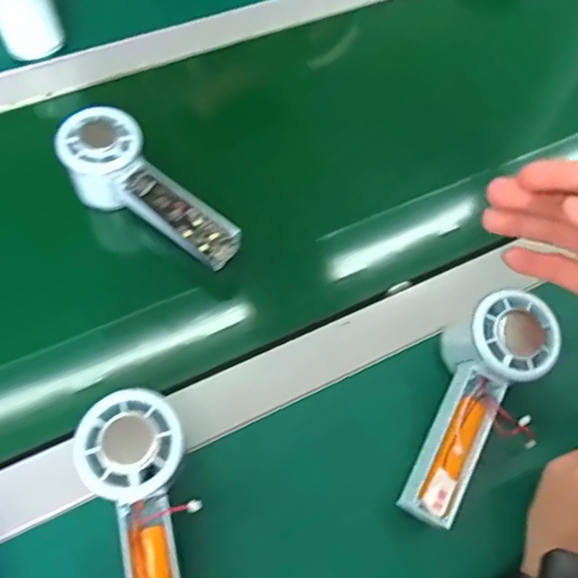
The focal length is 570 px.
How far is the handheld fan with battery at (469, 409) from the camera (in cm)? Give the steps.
Endpoints: (536, 295), (400, 508)
Physical size ≈ 16.0 cm
Size in pixels = √((536 − 400)² + (508 − 295)²) = 253 px
Distance from the camera = focal length × physical size / size in pixels = 570 × 16.0 / 253 = 36.0 cm
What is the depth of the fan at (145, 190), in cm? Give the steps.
Endpoints: (72, 115), (219, 270)
Physical size ≈ 16.0 cm
Size in pixels = √((219 − 72)² + (270 − 115)²) = 214 px
Distance from the camera = focal length × physical size / size in pixels = 570 × 16.0 / 214 = 42.6 cm
